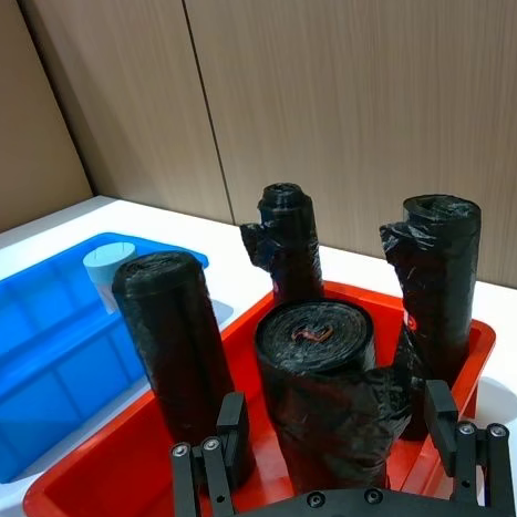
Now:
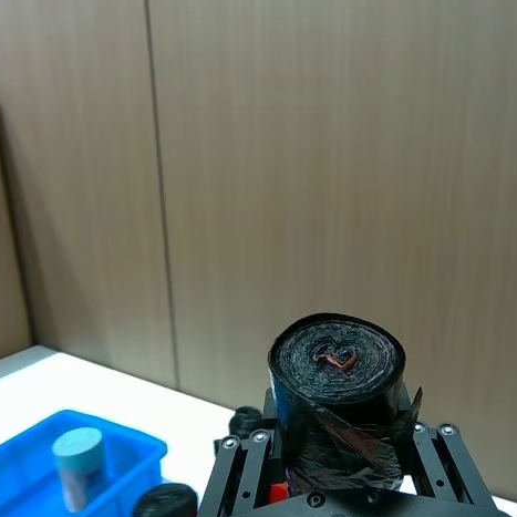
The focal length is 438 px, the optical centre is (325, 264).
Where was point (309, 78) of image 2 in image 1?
out of view
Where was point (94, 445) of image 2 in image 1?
[126, 256]
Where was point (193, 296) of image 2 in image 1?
[232, 104]
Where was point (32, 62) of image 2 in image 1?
out of view
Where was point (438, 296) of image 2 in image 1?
out of view
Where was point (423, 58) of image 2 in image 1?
out of view
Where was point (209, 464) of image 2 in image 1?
[265, 287]
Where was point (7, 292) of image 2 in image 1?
[55, 137]
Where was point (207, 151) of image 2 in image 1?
out of view
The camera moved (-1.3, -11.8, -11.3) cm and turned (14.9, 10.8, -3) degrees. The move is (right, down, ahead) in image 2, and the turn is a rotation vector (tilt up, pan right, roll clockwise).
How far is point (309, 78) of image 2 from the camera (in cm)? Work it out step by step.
Same point in image 1: out of view, so can't triangulate
Depth ≈ 51.3 cm
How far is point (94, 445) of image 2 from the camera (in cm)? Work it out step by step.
Same point in image 1: (126, 256)
Lens distortion: small
With the camera's turn undone = (126, 256) rotated by (-14.9, -10.8, 3) degrees = (5, 364)
Parallax in x = 5 - 94 = -89 px
Pixels from centre = 5 - 325 = -320 px
Depth = (focal length * move right - pixels from centre * move ahead) / parallax = (438 * (-1.3) - (-320) * (-11.3)) / (-89) = (-569.4 - 3616) / (-89) = -4185.4 / (-89) = 47.0 cm
